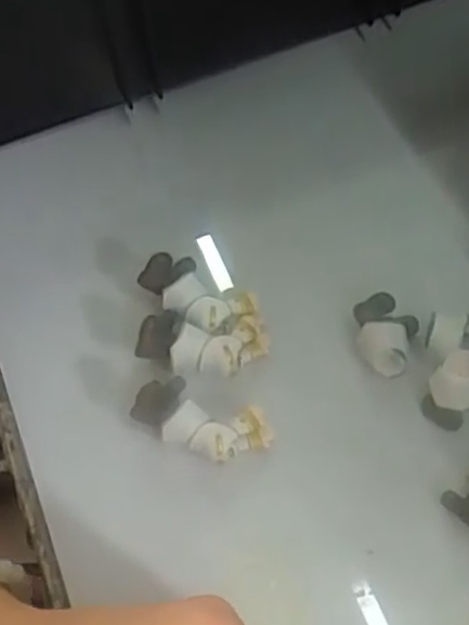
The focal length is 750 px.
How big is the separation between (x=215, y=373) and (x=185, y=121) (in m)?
0.151

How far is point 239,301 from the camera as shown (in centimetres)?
30.7

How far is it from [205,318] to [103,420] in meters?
0.058

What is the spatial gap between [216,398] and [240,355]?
20 mm

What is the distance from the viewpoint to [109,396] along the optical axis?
0.305 metres

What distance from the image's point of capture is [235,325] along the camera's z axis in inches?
11.91

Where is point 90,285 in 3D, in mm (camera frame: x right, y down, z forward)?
(-64, -11, 341)

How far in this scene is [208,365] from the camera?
0.296 metres

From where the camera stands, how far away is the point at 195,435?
274 mm

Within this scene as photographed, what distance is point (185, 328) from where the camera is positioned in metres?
0.297

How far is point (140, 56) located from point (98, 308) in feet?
0.494

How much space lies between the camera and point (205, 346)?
0.971 ft

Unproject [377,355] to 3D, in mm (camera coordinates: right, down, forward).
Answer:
(56, 17, 291)

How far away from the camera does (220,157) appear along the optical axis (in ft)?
1.329

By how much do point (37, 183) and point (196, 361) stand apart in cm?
16.6

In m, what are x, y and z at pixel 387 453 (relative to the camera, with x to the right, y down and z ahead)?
(0.060, 0.056, 0.290)

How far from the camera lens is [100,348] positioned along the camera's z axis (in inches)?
12.46
